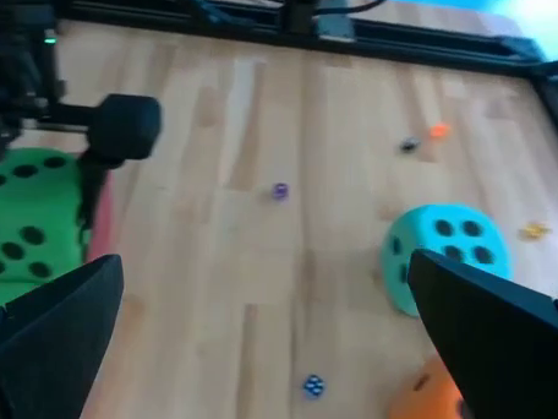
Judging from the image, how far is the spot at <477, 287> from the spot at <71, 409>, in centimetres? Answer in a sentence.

The straight-line distance between the spot at <477, 287> and the spot at <71, 409> is 9 cm.

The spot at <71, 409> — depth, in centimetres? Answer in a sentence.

The camera is separated from the spot at <71, 409> by 8 cm.

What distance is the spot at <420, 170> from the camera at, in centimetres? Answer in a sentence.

Looking through the camera, the spot at <420, 170> is about 50 cm away.

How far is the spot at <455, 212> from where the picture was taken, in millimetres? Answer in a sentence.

The depth of the spot at <455, 212> is 365 mm.

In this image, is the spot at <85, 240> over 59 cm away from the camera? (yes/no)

no

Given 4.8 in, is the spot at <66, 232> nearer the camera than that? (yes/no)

no

